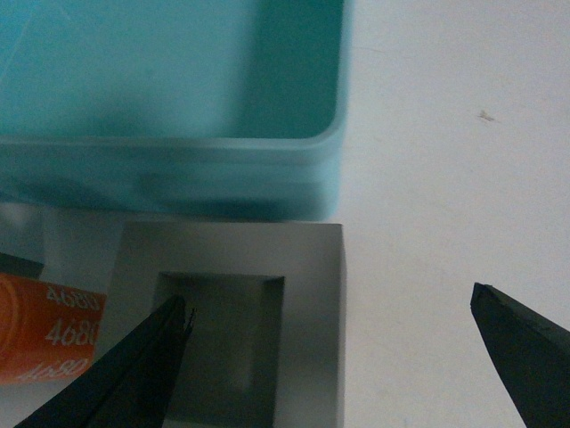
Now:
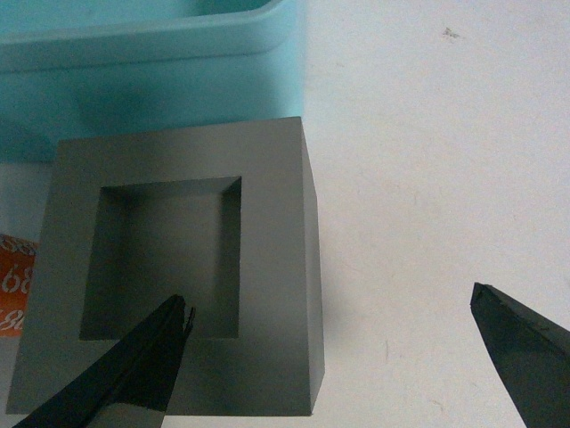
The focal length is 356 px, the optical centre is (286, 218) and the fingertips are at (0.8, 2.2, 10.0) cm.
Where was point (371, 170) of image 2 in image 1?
[400, 246]
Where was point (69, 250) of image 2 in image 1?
[128, 326]
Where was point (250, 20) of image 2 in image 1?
[304, 146]
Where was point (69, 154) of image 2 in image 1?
[134, 241]
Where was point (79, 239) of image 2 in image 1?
[137, 316]
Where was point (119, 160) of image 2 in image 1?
[177, 251]
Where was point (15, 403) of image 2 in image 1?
out of view
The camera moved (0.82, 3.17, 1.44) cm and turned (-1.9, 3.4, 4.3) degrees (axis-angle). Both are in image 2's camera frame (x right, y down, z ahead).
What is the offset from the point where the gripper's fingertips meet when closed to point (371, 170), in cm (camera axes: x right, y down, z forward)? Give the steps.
Match in image 1: (400, 246)
Lens distortion: small
With the camera's turn undone = (400, 246) rotated by (1.9, -3.4, -4.3) degrees = (378, 226)
Shift in y = 226 - 170 = 56 px
Pixels from centre = 226 - 218 = 8 px
Depth = (focal length * move down - pixels from centre * move ahead) / shift = (356 * 3.17 - 8 * 1.44) / 56 = (1128.52 - 11.52) / 56 = 1117 / 56 = 19.9 cm
Right of the camera = (x - centre x) * depth / focal length = (371 - 286) * 19.9 / 356 = 4.8 cm
Down from the camera = (y - centre y) * depth / focal length = (170 - 218) * 19.9 / 356 = -2.7 cm
Offset = (right, down, depth) - fingertips = (4.8, -2.7, 19.9) - (0.8, 2.2, 10.0) = (4.0, -4.9, 9.9) cm
Is that point where the fingertips would close? no
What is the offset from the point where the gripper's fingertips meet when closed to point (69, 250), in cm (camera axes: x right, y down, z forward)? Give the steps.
Match in image 1: (128, 326)
Lens distortion: small
With the camera's turn undone = (128, 326) rotated by (1.9, -3.4, -4.3) degrees = (112, 329)
Shift in y = 329 - 250 = 79 px
Pixels from centre = 329 - 218 = 111 px
Depth = (focal length * move down - pixels from centre * move ahead) / shift = (356 * 3.17 - 111 * 1.44) / 79 = (1128.52 - 159.84) / 79 = 968.68 / 79 = 12.3 cm
Right of the camera = (x - centre x) * depth / focal length = (69 - 286) * 12.3 / 356 = -7.5 cm
Down from the camera = (y - centre y) * depth / focal length = (250 - 218) * 12.3 / 356 = 1.1 cm
Offset = (right, down, depth) - fingertips = (-7.5, 1.1, 12.3) - (0.8, 2.2, 10.0) = (-8.3, -1.1, 2.3) cm
Is that point where the fingertips would close? no
